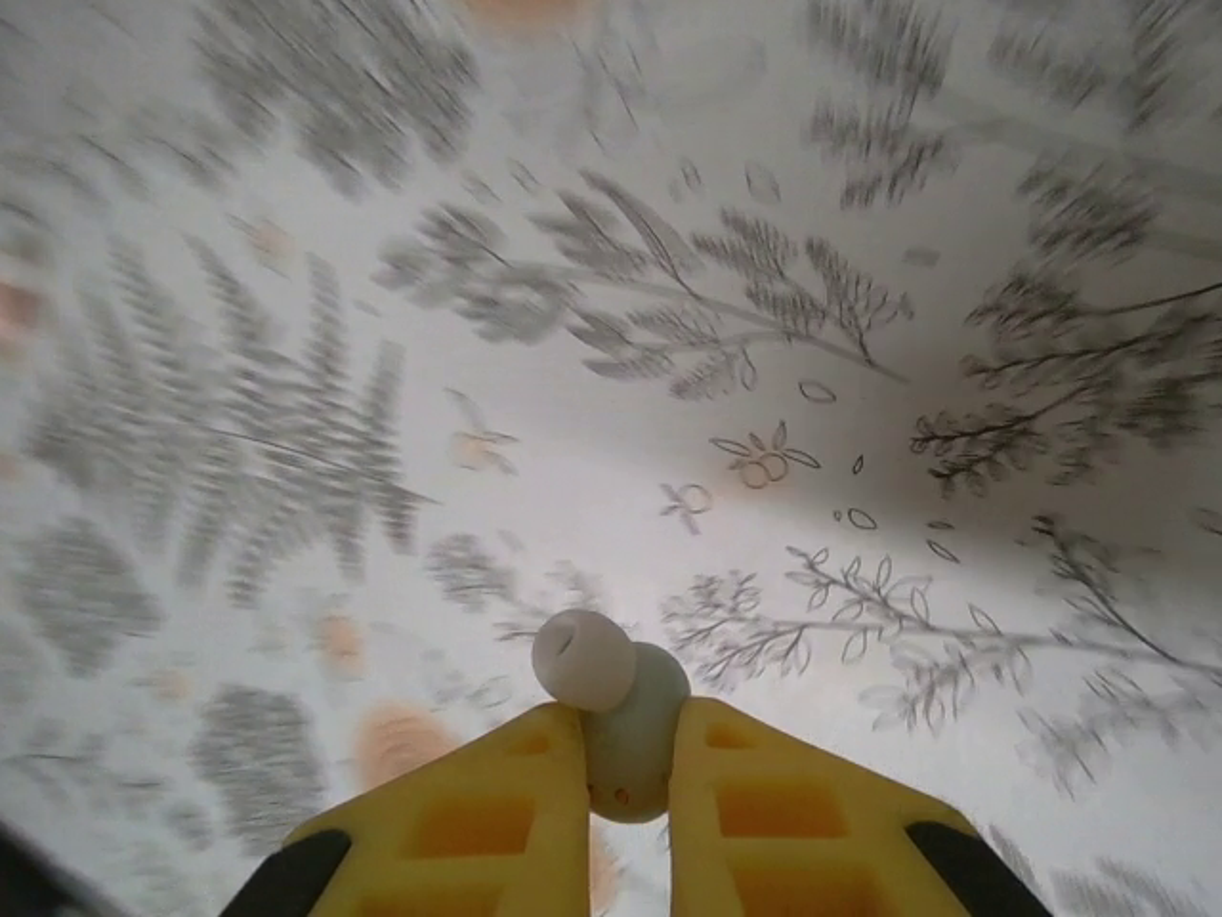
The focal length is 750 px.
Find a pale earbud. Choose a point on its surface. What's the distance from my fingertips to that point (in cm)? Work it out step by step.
Where the fingertips would meet: at (626, 742), depth ≈ 9.3 cm
Pale earbud: at (608, 698), depth ≈ 8.6 cm
Forward = object depth - fingertip depth = 8.6 - 9.3 = -0.7 cm
Right of the fingertips ≈ -0.2 cm
Down from the fingertips ≈ -0.8 cm
Straight-line distance = √(forward² + right² + down²) = √((-0.7)² + (-0.2)² + (-0.8)²) = 1.1 cm
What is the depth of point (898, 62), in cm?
11.6
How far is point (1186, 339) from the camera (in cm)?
10.6
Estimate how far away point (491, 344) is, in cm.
15.7
